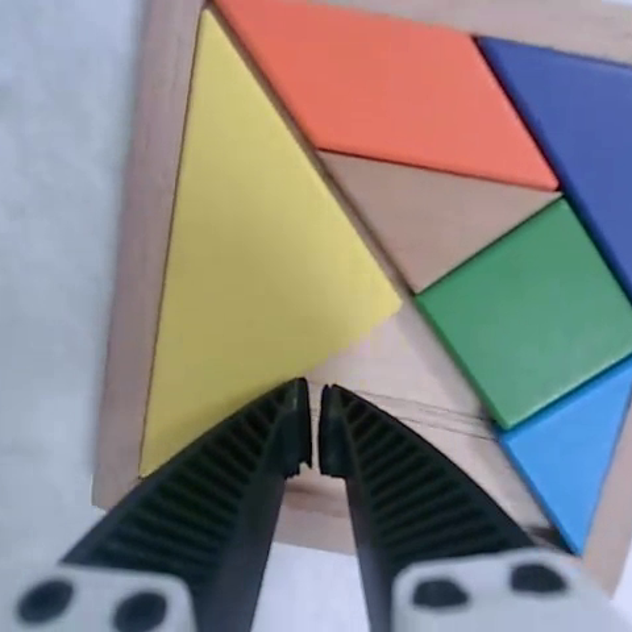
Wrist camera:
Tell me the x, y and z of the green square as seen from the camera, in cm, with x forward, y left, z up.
(12.4, -4.1, 0.0)
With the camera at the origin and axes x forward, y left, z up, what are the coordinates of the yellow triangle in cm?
(12.7, 1.4, 0.7)
